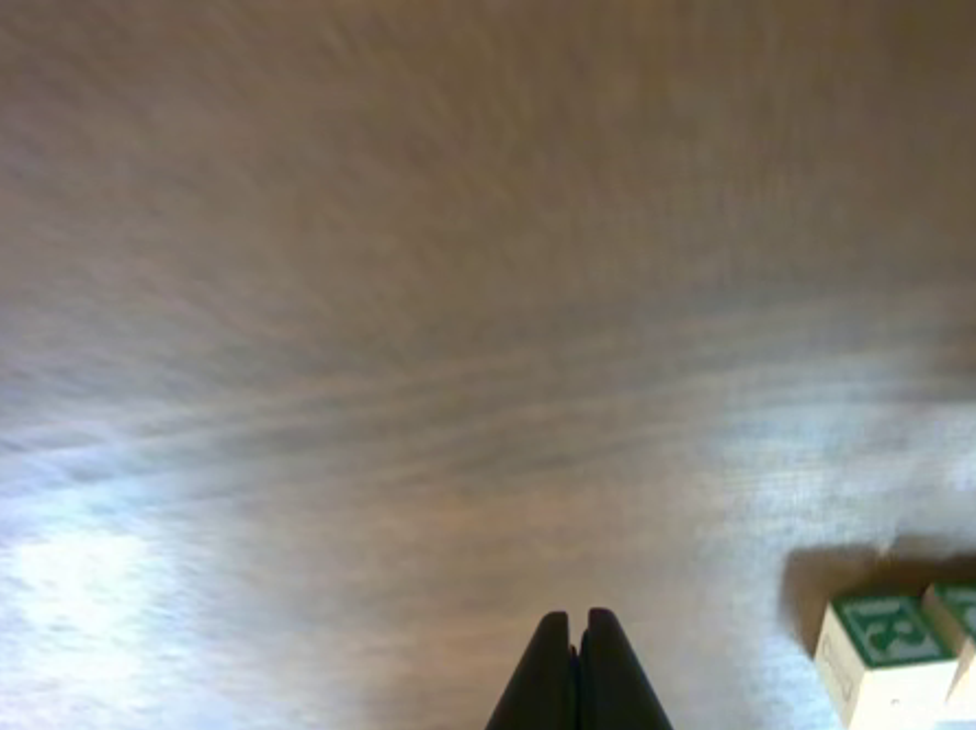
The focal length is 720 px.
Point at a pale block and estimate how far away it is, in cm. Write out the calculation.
Pixel: (887, 665)
Opposite edges: (819, 666), (955, 666)
Size in pixels = 955 - 819 = 136 px
Physical size ≈ 4.2 cm
Depth = focal length · physical size / size in pixels = 720 · 4.2 / 136 = 22.2 cm
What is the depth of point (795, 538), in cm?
22.0
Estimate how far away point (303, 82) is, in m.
0.144
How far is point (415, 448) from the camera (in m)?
0.188
